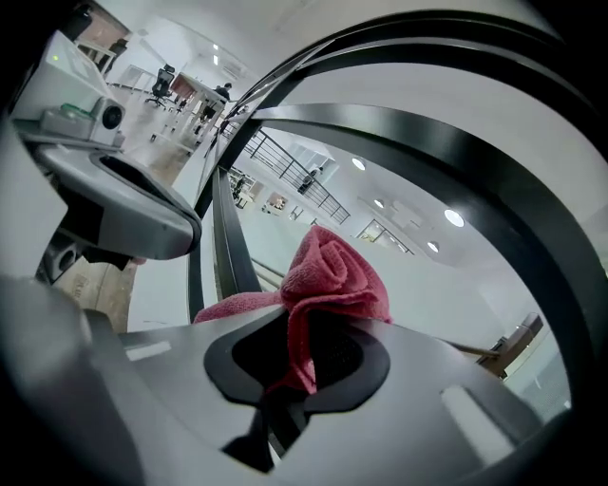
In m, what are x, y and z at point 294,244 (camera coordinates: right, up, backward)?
(-0.134, -0.095, -2.050)

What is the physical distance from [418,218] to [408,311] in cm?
497.1

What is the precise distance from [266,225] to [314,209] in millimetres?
3705

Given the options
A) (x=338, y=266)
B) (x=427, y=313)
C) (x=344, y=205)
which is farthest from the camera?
(x=344, y=205)

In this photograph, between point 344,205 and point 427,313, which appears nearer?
point 427,313

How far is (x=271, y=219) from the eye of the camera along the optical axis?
2.626 meters

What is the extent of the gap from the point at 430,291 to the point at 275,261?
1924mm

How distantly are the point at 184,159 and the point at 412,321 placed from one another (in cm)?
259.5

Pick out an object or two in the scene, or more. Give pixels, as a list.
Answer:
- cloth (333, 271)

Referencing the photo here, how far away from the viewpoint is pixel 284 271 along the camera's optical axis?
197.6 cm

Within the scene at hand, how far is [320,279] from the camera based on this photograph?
0.283ft

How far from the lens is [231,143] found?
0.323m

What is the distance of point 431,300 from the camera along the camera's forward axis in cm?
88.6

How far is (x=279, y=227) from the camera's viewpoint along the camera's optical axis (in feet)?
7.851

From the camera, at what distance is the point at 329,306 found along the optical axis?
0.085m

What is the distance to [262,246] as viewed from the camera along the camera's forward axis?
8.179ft

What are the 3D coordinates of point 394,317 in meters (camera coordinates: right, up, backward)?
(0.785, -0.687, -1.017)

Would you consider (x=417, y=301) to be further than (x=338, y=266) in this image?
Yes
